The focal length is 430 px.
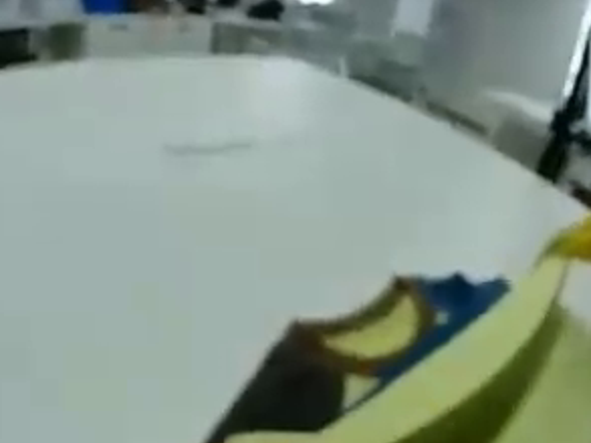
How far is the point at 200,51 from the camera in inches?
95.09

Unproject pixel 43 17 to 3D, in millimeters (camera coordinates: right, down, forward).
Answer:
(-1293, -1154, 1827)

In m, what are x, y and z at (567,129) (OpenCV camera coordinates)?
(0.668, -0.239, 0.879)

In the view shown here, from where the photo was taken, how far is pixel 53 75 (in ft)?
2.436

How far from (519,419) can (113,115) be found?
2.003 ft

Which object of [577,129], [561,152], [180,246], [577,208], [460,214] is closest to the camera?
[180,246]

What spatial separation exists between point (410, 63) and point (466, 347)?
368.6cm

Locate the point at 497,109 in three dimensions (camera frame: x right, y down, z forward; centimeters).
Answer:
(116.7, -66.1, 222.3)

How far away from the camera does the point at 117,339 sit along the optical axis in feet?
0.795

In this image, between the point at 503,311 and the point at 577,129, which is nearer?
the point at 503,311

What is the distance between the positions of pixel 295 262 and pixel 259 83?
64.6 cm

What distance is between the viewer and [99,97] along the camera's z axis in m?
0.645

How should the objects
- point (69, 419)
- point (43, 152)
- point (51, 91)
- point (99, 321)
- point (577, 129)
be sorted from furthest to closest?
point (577, 129) → point (51, 91) → point (43, 152) → point (99, 321) → point (69, 419)

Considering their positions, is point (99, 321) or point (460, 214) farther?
point (460, 214)

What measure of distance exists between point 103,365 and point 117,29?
227.8 centimetres

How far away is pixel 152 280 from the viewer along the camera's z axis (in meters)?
0.298

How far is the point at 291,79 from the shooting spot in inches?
39.62

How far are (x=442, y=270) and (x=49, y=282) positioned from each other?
0.347 metres

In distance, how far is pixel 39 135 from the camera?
480 millimetres

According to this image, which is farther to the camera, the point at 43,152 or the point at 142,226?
the point at 43,152

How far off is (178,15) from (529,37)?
3.702 meters

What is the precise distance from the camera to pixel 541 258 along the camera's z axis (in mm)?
336

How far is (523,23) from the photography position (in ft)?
12.693
